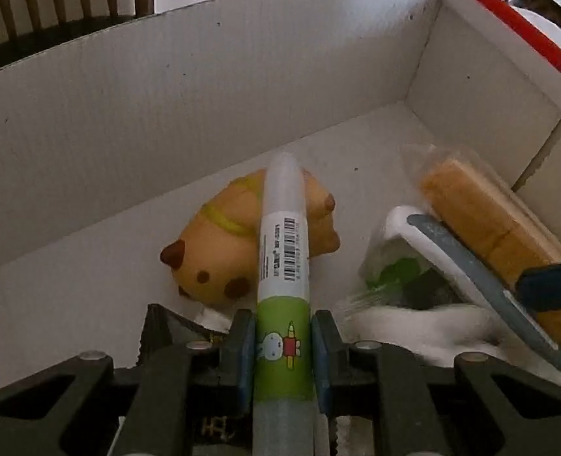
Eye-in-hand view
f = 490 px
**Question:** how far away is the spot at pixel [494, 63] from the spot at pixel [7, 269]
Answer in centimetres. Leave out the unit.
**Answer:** 27.0

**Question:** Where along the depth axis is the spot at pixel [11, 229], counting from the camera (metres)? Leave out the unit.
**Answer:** 0.199

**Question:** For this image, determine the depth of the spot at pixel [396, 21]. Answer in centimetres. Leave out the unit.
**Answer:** 23.8

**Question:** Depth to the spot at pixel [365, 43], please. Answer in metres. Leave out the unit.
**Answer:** 0.241

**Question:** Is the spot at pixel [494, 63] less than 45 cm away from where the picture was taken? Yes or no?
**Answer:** Yes.

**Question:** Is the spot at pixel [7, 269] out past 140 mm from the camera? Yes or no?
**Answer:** Yes.

